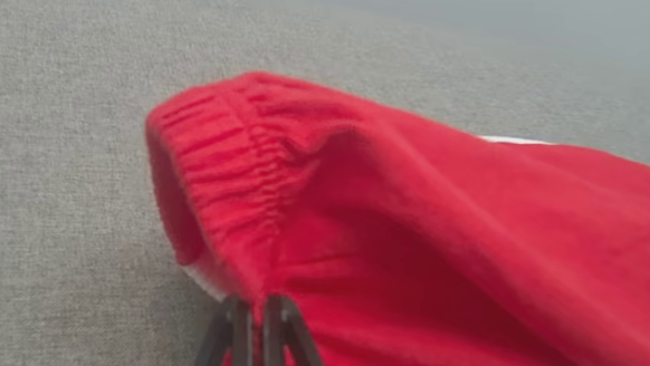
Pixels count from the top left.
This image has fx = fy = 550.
- If I'm looking through this camera, how far away is the surface at <340, 35>? I need it in inches. Leave out the unit.
= 13.9
- Compared with the surface at <489, 348>, is the surface at <149, 320> farther from the camera? Answer yes or no.
= Yes.
- Camera distance of the surface at <63, 239>? I need it in inches. Leave out the unit.
= 6.3
